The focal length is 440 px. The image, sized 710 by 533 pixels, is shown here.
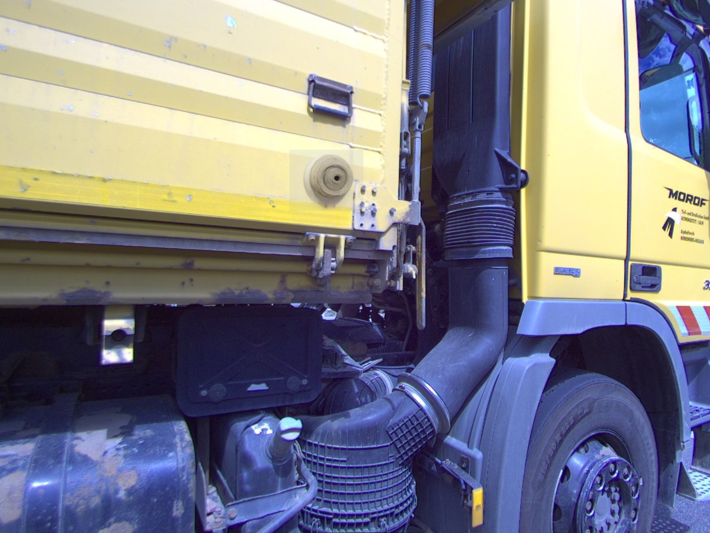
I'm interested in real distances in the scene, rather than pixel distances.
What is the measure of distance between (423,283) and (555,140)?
0.92 metres

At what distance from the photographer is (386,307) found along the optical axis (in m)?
2.65

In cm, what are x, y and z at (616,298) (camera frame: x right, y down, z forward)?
(113, 13, 183)

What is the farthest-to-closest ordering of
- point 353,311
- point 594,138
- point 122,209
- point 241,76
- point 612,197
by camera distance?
1. point 353,311
2. point 612,197
3. point 594,138
4. point 122,209
5. point 241,76

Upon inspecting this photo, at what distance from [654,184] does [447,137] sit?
96cm

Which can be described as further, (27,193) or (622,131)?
(622,131)

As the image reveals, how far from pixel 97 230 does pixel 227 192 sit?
0.43 m

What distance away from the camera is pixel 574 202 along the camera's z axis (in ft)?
5.18

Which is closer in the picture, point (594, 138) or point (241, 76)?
point (241, 76)

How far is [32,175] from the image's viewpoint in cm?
109

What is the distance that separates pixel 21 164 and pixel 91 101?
0.23 m

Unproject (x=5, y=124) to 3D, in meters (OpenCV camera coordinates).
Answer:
(-0.82, -0.32, 1.07)

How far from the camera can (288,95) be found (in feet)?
3.63

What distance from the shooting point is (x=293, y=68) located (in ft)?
3.53

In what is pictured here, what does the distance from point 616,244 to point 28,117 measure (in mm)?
1951

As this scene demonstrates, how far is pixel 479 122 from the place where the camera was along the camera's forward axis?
1.67m

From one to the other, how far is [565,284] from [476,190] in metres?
0.46

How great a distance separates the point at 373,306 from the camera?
2875 mm

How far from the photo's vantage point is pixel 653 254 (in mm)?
1954

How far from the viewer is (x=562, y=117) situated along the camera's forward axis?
1.55m

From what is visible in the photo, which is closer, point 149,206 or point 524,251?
point 149,206

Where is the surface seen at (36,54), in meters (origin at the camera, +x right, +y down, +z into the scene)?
(-0.77, -0.49, 1.09)

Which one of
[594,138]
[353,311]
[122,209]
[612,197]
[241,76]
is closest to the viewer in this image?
[241,76]
